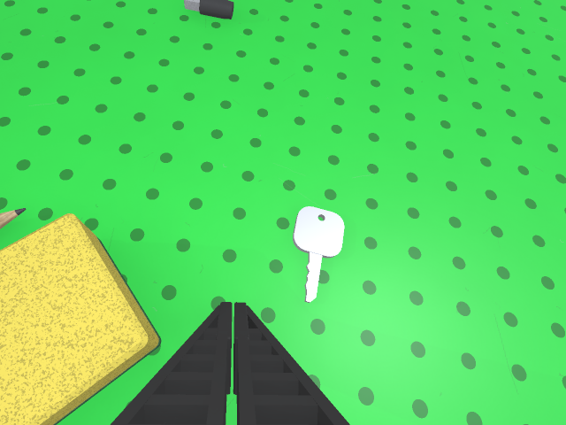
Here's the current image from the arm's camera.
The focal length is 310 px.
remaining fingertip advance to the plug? 4.0 inches.
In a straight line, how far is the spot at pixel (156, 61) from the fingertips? 7.1 inches.
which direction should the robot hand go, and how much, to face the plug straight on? Left: 0.6 inches and up: 7.7 inches.
